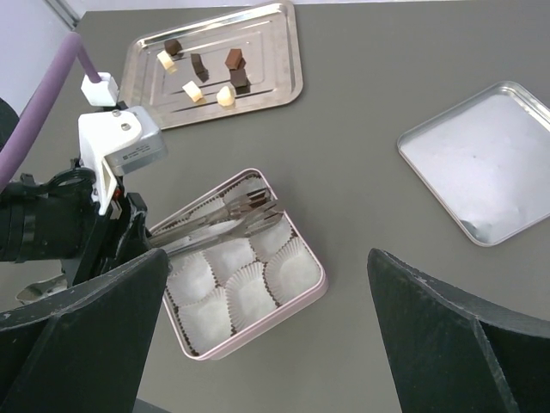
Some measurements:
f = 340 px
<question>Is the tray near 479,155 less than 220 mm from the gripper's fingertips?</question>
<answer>Nope</answer>
